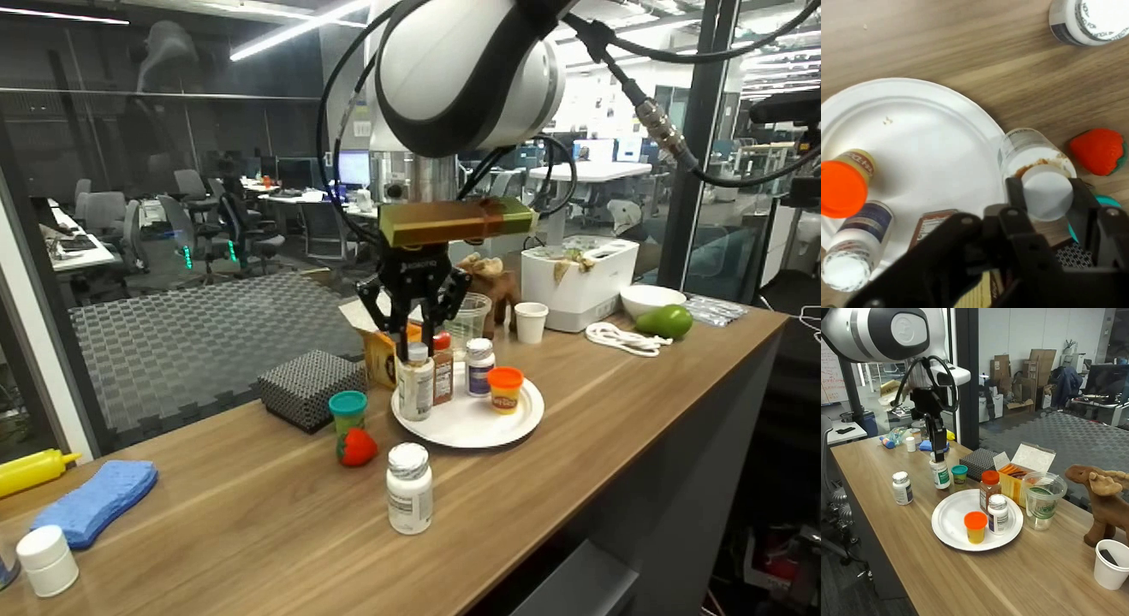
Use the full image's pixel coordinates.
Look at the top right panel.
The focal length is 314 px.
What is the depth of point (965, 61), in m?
0.280
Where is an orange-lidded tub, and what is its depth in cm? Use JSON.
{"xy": [836, 186], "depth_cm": 26.1}
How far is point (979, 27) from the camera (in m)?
0.271
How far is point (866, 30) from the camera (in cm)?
27.0
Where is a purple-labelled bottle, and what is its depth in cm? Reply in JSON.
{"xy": [859, 245], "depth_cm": 25.8}
